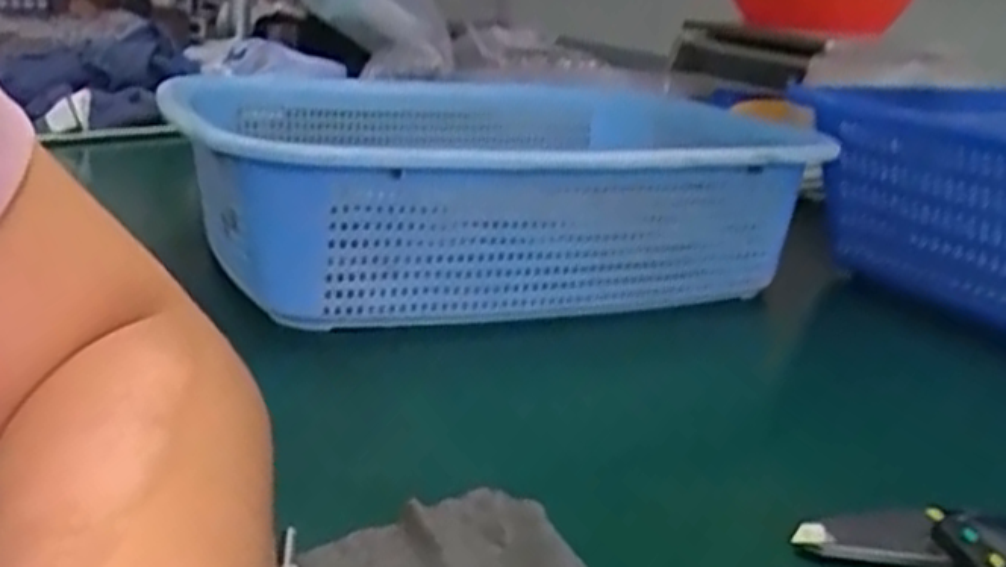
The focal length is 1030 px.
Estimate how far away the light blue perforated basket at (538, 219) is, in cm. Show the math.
Edge pixels: (167, 120), (836, 141)
Actual span ≈ 37.5 cm
Span in the image = √((836 - 167)² + (141 - 120)²) = 669 px
Distance from the camera = focal length · actual span / span in the image = 1030 · 37.5 / 669 = 57.7 cm
